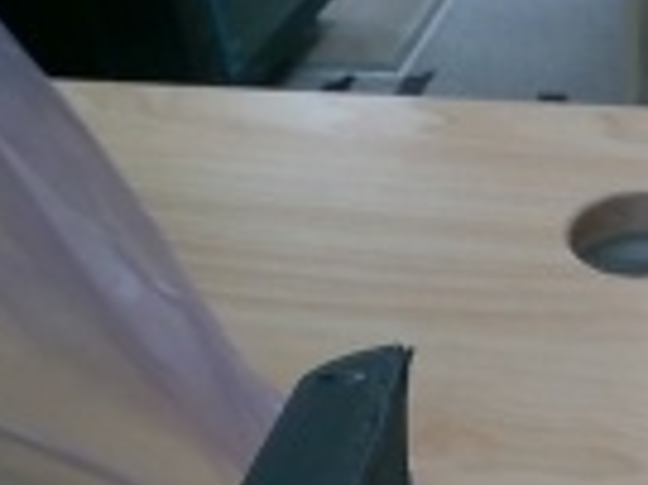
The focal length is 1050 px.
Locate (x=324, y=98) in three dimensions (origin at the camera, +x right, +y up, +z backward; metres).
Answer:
(0.002, 0.060, -0.463)

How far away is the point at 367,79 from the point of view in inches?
76.49

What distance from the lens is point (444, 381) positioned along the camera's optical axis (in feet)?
1.015

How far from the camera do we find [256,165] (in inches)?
16.91

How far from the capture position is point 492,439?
11.26 inches

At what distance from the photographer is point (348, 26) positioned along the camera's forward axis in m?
2.123

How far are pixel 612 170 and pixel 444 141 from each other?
0.071 m

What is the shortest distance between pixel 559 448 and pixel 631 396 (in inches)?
1.13

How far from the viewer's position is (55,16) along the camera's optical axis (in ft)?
4.910

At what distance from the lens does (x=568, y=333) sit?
0.316 meters

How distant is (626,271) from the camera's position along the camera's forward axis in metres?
0.339

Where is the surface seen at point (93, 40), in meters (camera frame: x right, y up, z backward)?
(-0.292, 0.260, -1.500)

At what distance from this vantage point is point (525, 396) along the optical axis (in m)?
0.297

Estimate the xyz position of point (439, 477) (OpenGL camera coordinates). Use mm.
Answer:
(31, -64, -279)
